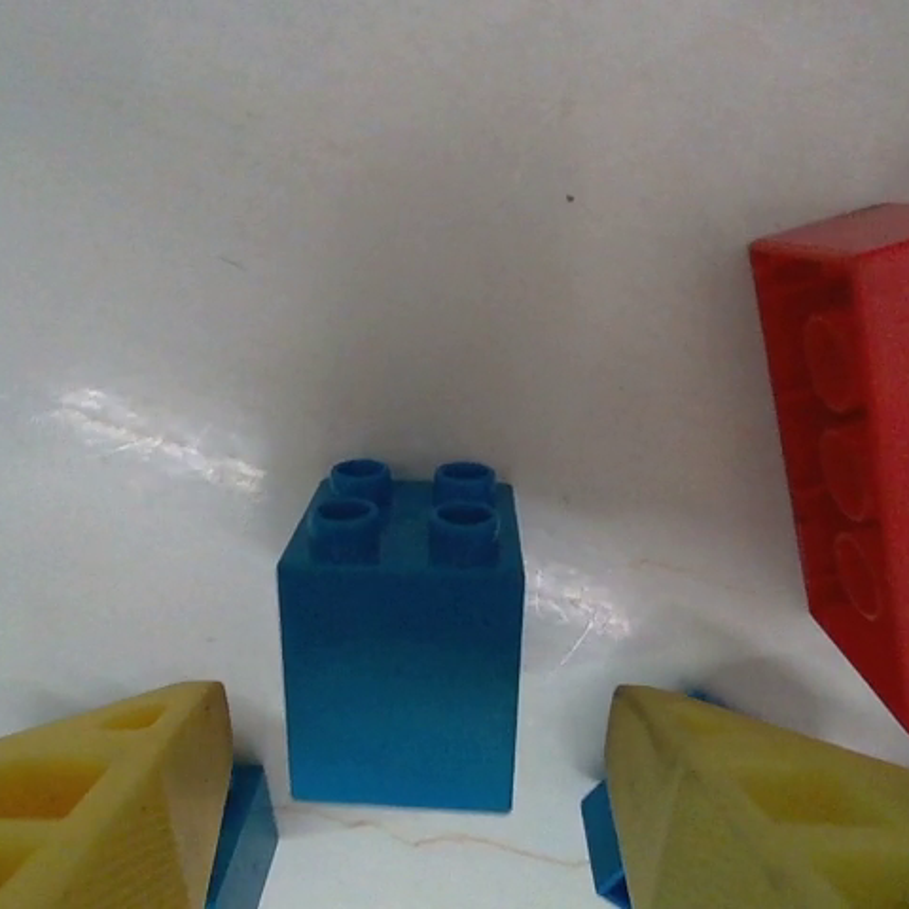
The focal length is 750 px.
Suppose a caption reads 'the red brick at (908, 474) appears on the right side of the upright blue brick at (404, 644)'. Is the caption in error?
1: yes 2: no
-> 2
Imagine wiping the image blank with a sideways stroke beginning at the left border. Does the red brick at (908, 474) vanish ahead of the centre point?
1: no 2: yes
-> 1
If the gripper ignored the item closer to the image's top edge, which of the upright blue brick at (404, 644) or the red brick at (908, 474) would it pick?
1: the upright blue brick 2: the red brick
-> 1
